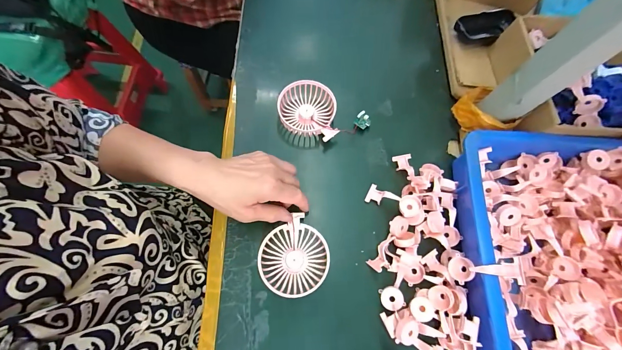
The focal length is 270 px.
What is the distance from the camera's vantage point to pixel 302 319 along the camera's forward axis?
354 millimetres

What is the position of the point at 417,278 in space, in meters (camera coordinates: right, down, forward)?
(0.141, 0.137, 0.363)

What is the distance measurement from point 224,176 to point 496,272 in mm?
324

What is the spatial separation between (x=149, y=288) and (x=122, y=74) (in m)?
1.274

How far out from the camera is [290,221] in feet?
1.211

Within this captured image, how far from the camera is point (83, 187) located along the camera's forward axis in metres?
0.242

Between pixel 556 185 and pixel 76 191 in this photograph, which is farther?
pixel 556 185

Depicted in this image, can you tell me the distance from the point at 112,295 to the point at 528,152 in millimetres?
522

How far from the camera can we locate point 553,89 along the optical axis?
0.338m

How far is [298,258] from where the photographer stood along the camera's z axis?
0.360m

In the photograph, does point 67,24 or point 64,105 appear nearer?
point 64,105

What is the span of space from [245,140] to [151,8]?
0.542 metres

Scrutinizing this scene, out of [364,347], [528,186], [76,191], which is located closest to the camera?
[76,191]

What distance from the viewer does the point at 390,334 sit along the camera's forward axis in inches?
13.23

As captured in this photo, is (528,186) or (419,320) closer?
(419,320)

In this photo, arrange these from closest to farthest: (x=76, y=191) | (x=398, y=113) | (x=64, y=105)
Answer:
(x=76, y=191) < (x=64, y=105) < (x=398, y=113)

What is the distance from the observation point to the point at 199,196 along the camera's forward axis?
317mm

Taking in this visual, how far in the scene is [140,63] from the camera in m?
1.127

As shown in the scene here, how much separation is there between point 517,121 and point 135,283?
515mm

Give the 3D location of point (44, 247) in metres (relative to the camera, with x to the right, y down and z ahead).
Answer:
(-0.187, 0.051, 0.193)

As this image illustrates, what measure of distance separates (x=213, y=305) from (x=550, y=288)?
0.424 metres

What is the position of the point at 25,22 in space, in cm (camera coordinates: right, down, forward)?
(-73.4, -39.1, 70.6)

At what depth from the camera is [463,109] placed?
1.354ft
